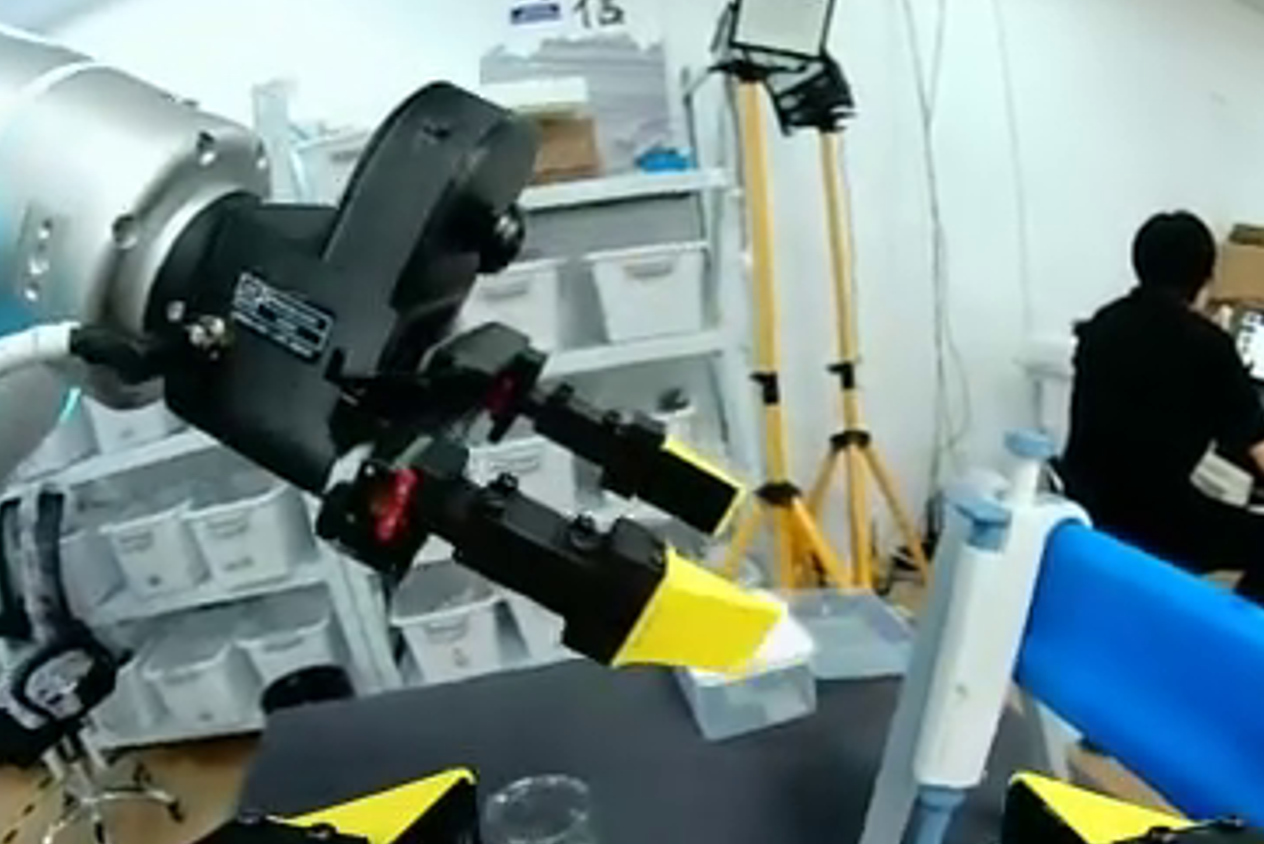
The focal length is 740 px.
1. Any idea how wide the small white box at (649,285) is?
approximately 0.25 metres
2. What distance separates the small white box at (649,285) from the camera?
approximately 1.75 metres
